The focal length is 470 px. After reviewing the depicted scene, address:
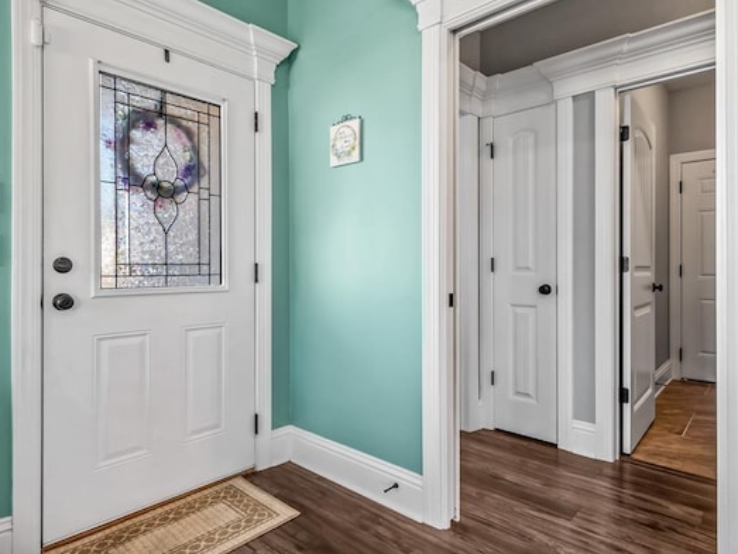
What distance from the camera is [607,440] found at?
8.40ft

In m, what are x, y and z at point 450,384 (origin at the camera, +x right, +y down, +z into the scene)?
(0.35, 0.45, 1.97)

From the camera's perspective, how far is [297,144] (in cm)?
261

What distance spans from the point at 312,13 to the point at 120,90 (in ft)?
3.51

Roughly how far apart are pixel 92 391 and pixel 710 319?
507 centimetres

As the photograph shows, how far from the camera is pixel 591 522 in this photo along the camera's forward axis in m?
1.97

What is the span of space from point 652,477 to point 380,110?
2310mm

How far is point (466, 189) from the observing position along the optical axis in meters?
3.07

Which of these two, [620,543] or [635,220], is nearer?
[620,543]

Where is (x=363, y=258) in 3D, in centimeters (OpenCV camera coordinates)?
(-2, -9, 227)

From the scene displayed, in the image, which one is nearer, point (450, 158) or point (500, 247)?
point (450, 158)

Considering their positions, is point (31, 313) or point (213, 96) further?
point (213, 96)

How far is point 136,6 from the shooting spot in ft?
6.77

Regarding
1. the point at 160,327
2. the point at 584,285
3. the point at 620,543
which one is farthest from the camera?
the point at 584,285

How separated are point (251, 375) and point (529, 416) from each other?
68.3 inches

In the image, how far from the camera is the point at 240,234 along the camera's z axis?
246cm

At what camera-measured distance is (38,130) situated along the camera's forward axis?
72.3 inches

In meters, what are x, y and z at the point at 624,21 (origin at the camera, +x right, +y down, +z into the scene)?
(1.56, -1.56, 2.68)

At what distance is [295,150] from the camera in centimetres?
262

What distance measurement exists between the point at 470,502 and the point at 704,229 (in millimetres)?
3859

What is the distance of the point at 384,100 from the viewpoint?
213 centimetres

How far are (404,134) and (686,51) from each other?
1.53 m

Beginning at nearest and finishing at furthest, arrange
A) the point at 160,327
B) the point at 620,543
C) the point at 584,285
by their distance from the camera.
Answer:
the point at 620,543, the point at 160,327, the point at 584,285
